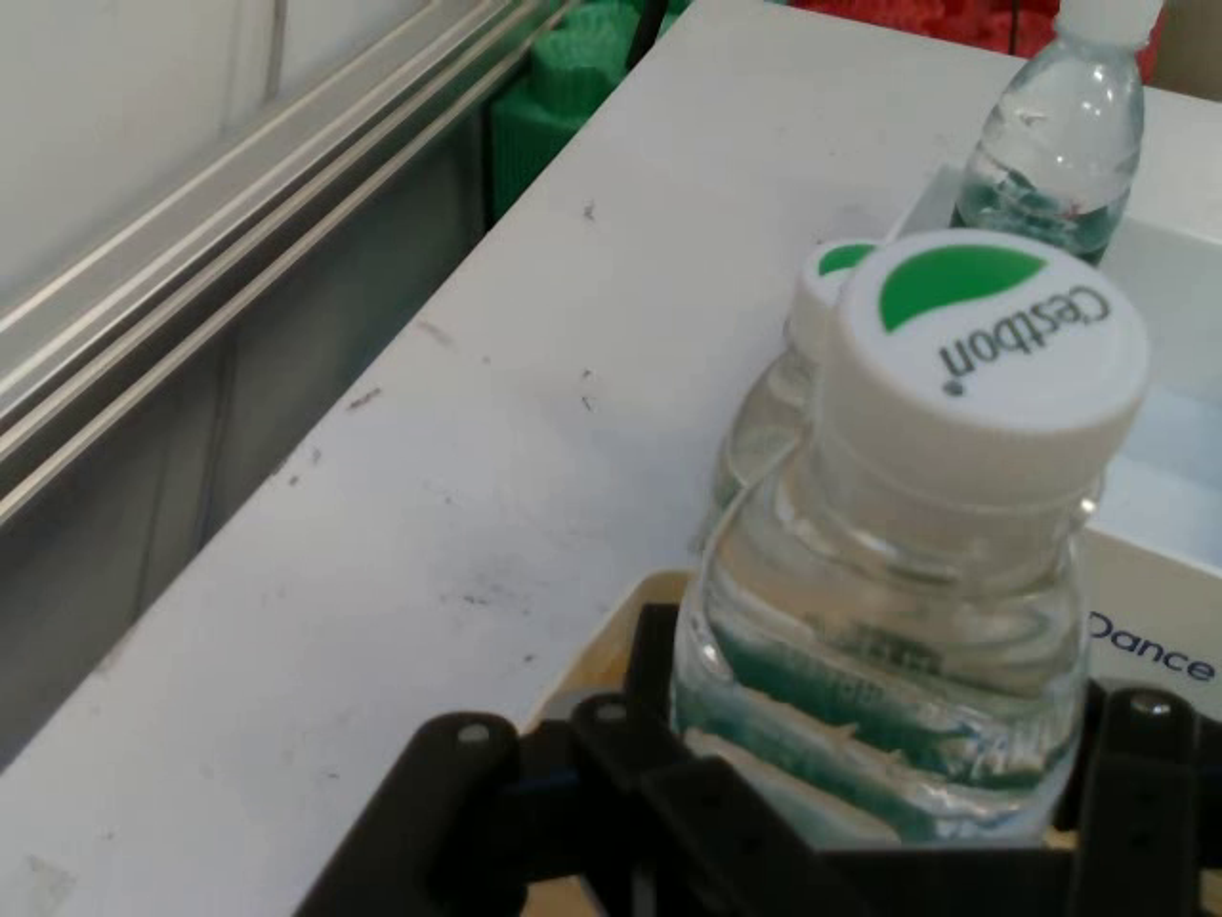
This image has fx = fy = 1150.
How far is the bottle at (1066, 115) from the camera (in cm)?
40.4
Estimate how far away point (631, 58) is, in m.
0.844
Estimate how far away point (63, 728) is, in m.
0.391
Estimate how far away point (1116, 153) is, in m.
0.415
